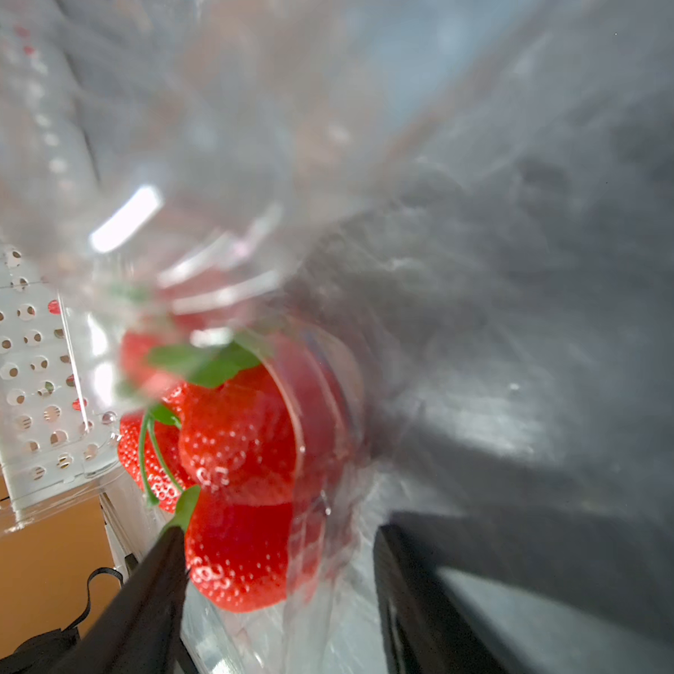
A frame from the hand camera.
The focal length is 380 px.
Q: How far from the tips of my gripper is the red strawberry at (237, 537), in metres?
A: 0.013 metres.
